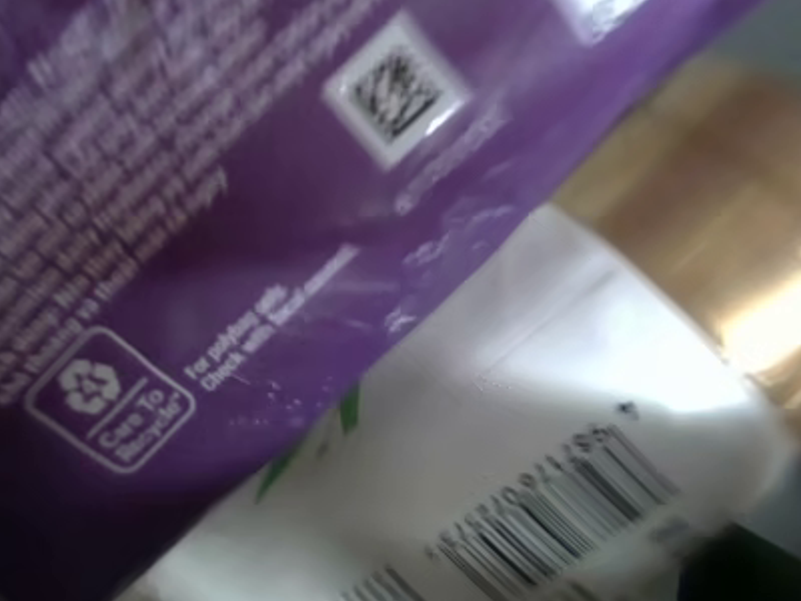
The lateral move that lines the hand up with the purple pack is 1.7 cm left.
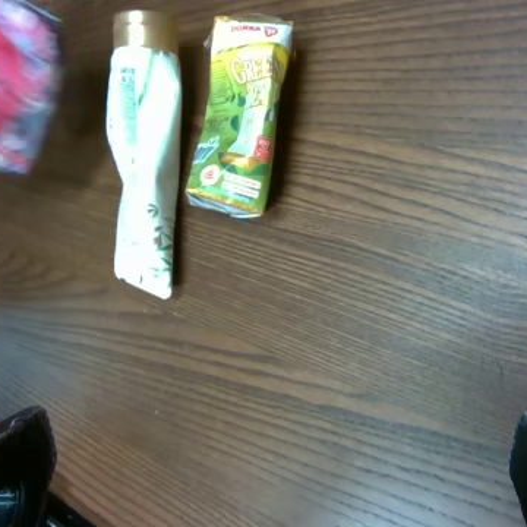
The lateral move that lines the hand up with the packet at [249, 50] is 2.2 cm left.
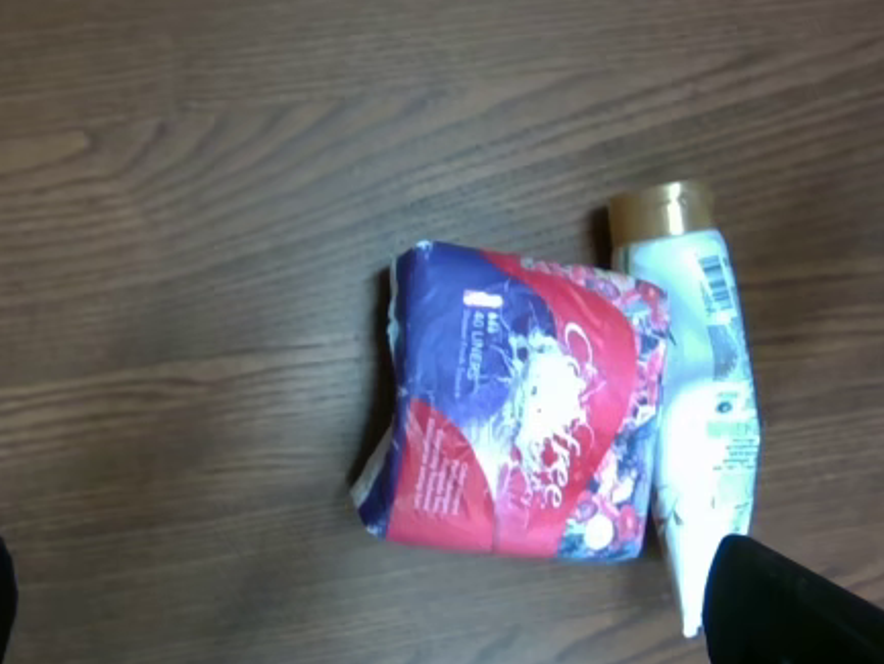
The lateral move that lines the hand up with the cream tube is 15.0 cm right.
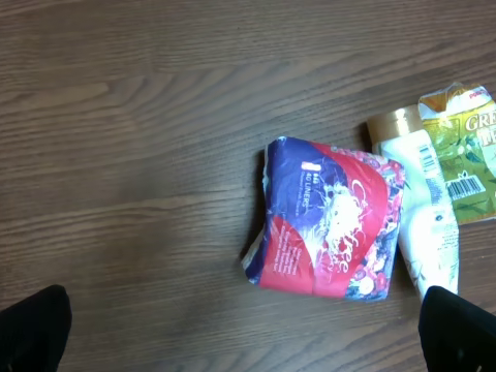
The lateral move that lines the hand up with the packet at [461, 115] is 21.0 cm right.
